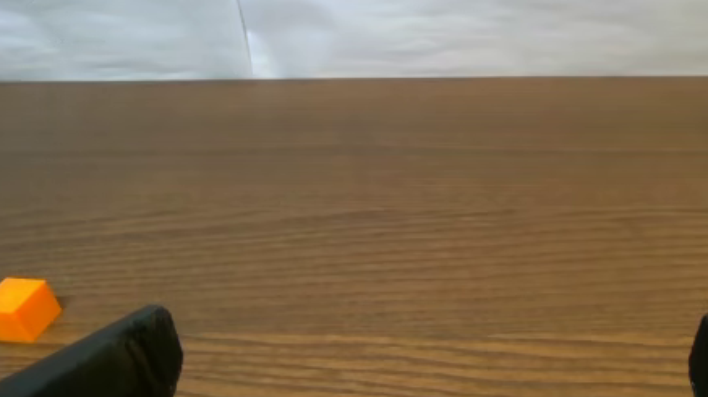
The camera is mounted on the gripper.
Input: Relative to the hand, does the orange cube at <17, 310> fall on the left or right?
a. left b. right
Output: a
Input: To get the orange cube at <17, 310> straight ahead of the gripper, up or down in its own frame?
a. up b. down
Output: b
